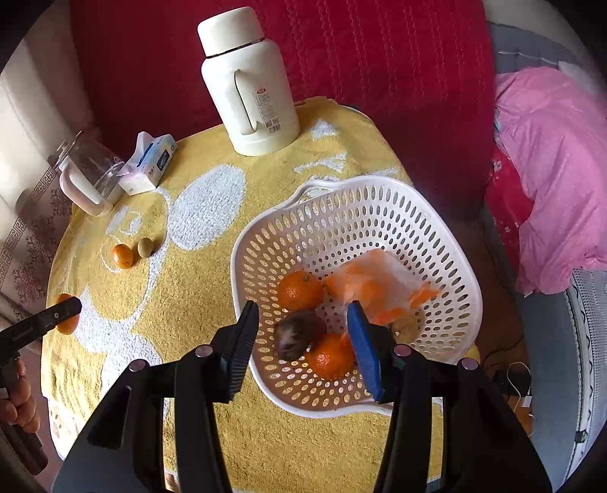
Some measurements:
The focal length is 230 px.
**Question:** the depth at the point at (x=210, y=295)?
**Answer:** The z-distance from the camera to the point at (x=210, y=295) is 0.247 m.

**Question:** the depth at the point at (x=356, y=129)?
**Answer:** The z-distance from the camera to the point at (x=356, y=129) is 0.360 m.

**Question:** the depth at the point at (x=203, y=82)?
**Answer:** The z-distance from the camera to the point at (x=203, y=82) is 0.637 m.

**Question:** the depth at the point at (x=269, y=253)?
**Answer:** The z-distance from the camera to the point at (x=269, y=253) is 0.212 m.

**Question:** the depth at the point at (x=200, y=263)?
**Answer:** The z-distance from the camera to the point at (x=200, y=263) is 0.272 m.

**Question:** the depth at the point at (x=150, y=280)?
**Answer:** The z-distance from the camera to the point at (x=150, y=280) is 0.275 m.

